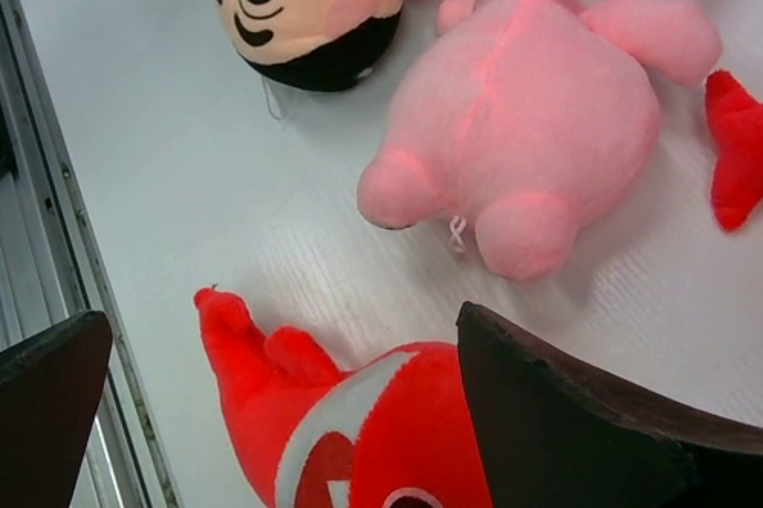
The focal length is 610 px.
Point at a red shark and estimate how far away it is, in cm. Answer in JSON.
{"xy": [750, 130], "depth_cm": 23.9}
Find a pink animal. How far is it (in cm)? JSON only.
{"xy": [525, 117], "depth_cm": 23.4}
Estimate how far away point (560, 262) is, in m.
0.23
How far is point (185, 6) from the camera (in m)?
0.46
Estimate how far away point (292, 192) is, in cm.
36.9
